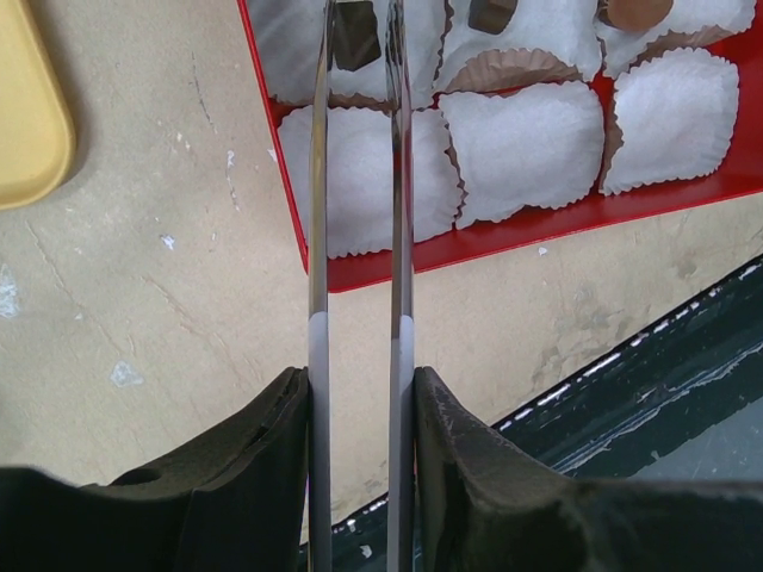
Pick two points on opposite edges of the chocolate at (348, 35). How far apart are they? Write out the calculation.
Physical size: about 2.1 cm
Endpoints: (329, 38), (376, 33)
Size in the image = sqrt((376 - 329)^2 + (38 - 33)^2) = 47 px
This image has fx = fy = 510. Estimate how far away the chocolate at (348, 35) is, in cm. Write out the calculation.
Distance = focal length * physical size / size in the image = 510 * 2.1 / 47 = 22.8 cm
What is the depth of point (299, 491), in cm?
11.4
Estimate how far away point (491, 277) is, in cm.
31.1
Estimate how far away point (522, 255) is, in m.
0.309
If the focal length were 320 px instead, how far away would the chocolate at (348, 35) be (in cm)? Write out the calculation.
Distance = focal length * physical size / size in the image = 320 * 2.1 / 47 = 14.3 cm
